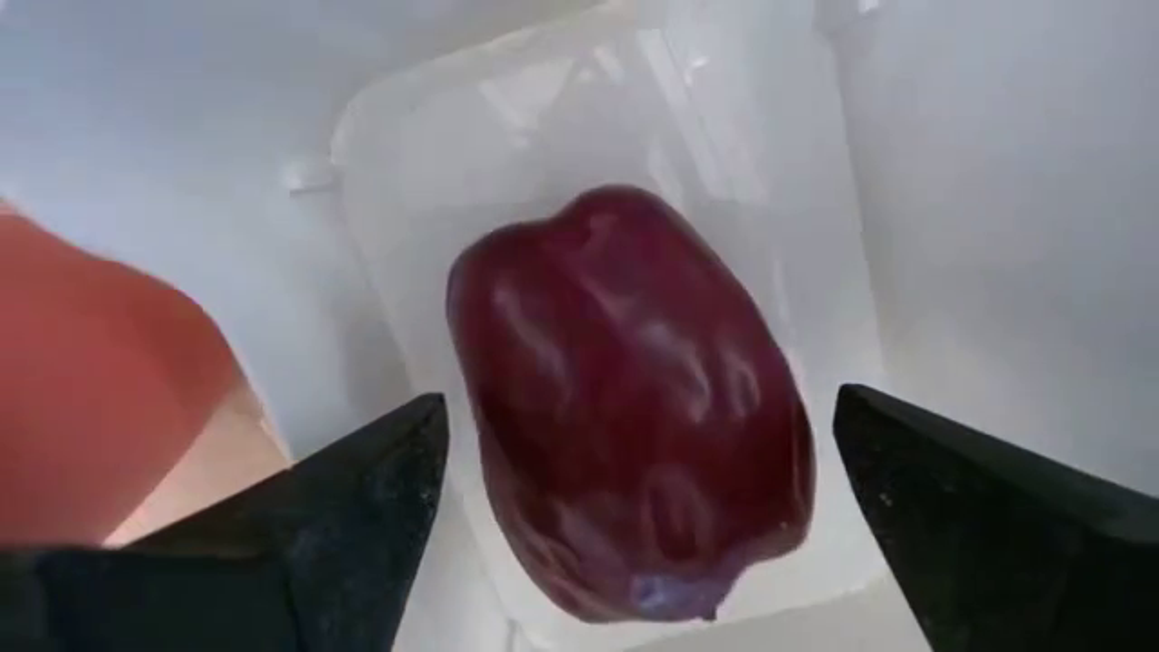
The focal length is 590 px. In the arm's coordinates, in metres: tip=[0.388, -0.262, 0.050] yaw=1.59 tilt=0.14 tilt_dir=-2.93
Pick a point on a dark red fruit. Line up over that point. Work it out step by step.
Dark red fruit: pixel (623, 399)
Going straight down, the gripper lands at: (632, 427)
Offset right in the picture ≈ -0.002 m
Offset up in the picture ≈ 0.009 m
Picture right, in the arm's axes = (cos(yaw), sin(yaw)) = (cos(1.59), sin(1.59)) = (-0.019, 1.000)
Picture up, in the arm's axes = (-sin(yaw), cos(yaw)) = (-1.000, -0.019)
Move = offset right * picture right + offset up * picture up = -0.002 * (-0.019, 1.000) + 0.009 * (-1.000, -0.019) = (-0.009, -0.002) m
Goal = tip + move = (0.388, -0.262) + (-0.009, -0.002) = (0.379, -0.264) m
Length of the move = sqrt((-0.009)^2 + (-0.002)^2) = 0.009 m
Already lined up (within 0.02 m)? 0.009 < 0.02, so yes
